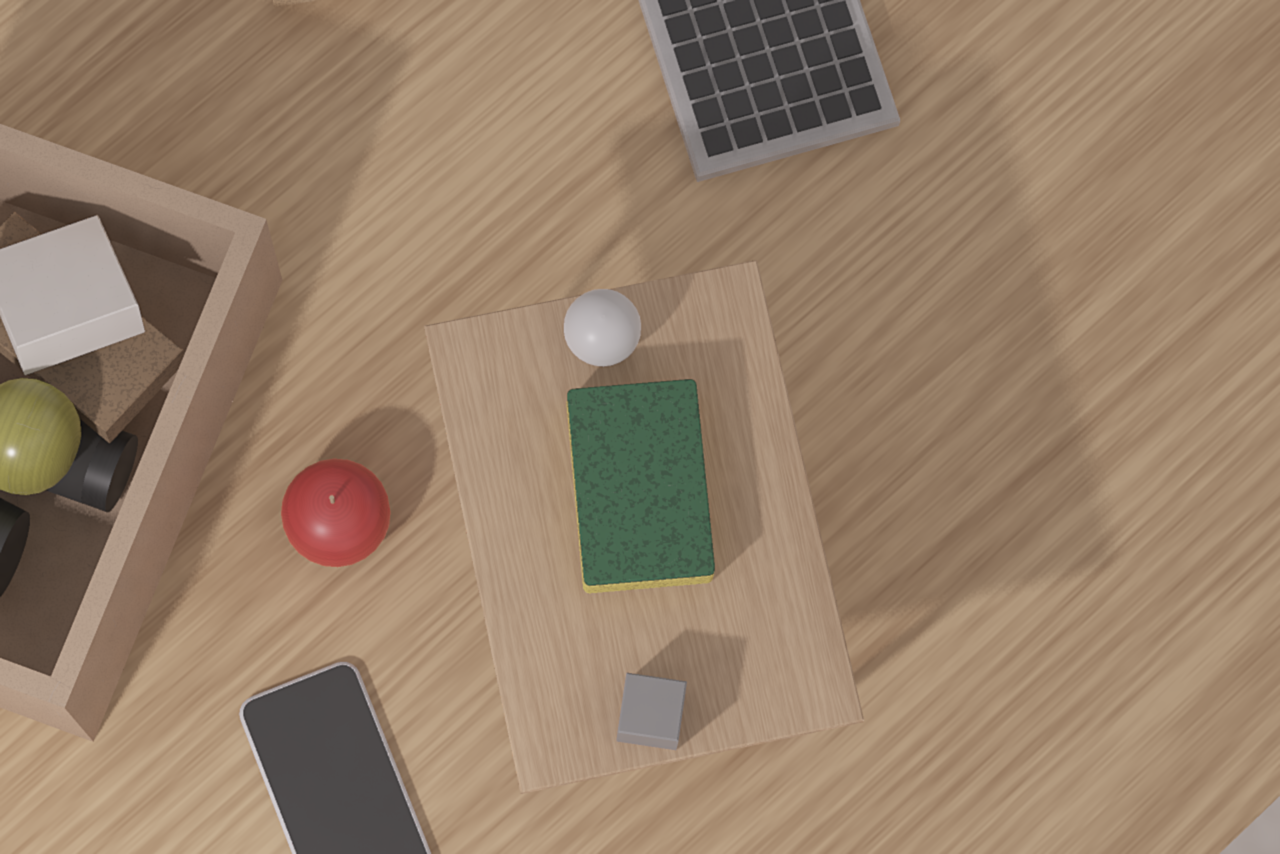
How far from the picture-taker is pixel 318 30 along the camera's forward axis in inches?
80.11

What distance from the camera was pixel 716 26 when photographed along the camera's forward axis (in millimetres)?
2025

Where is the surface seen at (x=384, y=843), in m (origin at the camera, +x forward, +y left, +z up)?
(1.904, 0.148, -0.241)

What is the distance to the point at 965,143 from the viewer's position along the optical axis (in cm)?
202.8

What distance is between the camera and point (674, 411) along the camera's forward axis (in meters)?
1.807

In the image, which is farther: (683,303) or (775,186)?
(775,186)

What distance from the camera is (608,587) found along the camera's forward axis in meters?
1.795

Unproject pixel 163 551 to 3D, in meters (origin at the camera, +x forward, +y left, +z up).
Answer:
(1.927, 0.279, -0.073)

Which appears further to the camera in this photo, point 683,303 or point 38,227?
point 38,227

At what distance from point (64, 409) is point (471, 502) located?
24.3cm

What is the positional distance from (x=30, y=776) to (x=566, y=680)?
34.3 cm

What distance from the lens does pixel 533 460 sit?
1825 millimetres

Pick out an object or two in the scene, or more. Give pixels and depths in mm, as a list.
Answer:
- ball [602, 327]: 1801 mm
- sponge [640, 486]: 1796 mm

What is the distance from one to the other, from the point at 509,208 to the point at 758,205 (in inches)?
5.99

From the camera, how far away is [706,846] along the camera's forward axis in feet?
6.289

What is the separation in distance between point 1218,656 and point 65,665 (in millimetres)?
674

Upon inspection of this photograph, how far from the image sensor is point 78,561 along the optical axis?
1945mm

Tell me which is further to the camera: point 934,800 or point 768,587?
point 934,800
